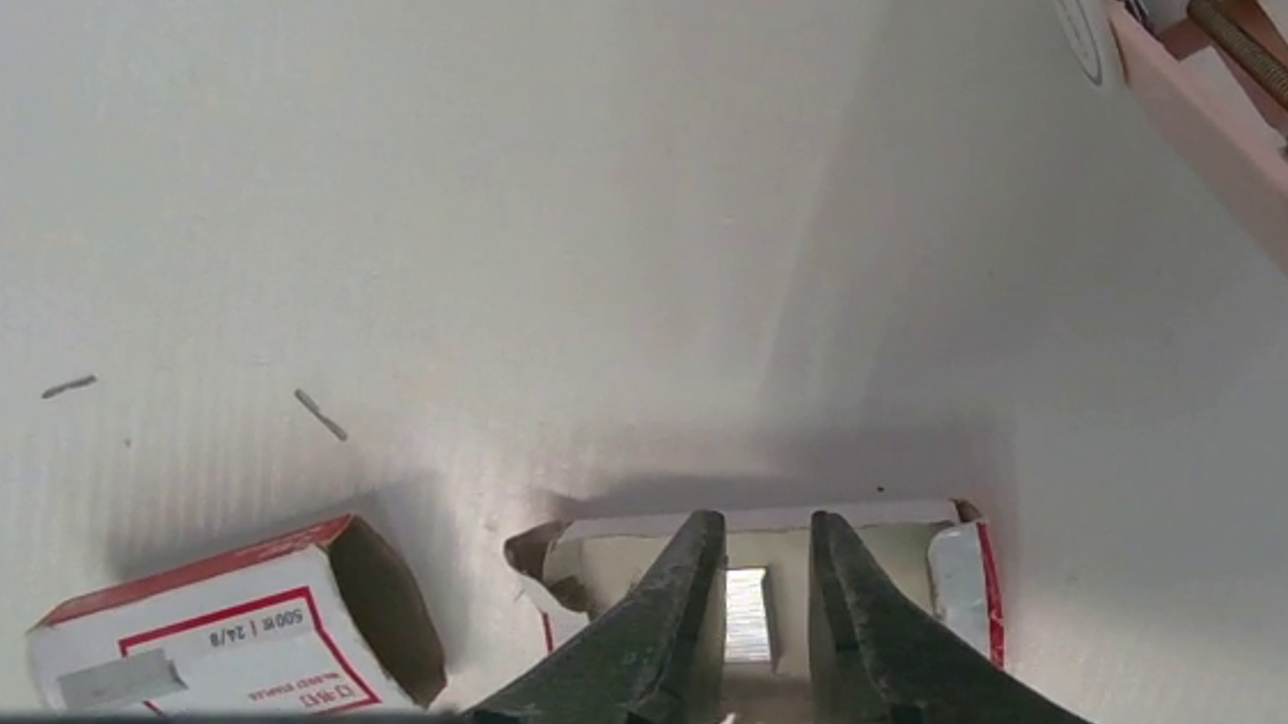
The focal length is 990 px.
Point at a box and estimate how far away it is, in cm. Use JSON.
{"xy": [278, 626], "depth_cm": 16.6}
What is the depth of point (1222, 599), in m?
0.157
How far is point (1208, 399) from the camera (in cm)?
15.0
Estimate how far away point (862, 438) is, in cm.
16.1
